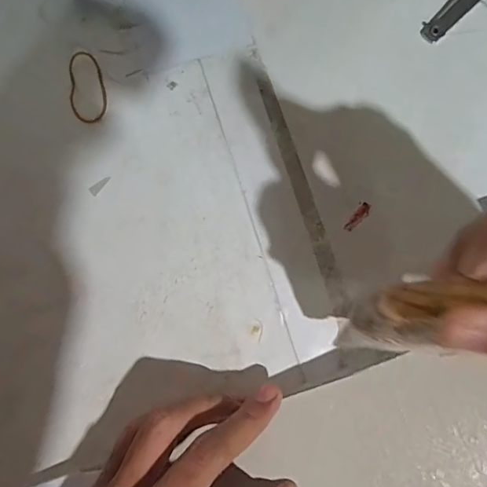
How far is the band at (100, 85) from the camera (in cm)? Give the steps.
Edge pixels: (86, 51), (88, 124)
Actual size ≈ 4.8 cm
Apparent size = √((88 − 86)² + (124 − 51)²) = 73 px
Focal length ≈ 450 px
Distance from the camera = focal length × actual size ÷ apparent size = 450 × 4.8 ÷ 73 = 29.6 cm
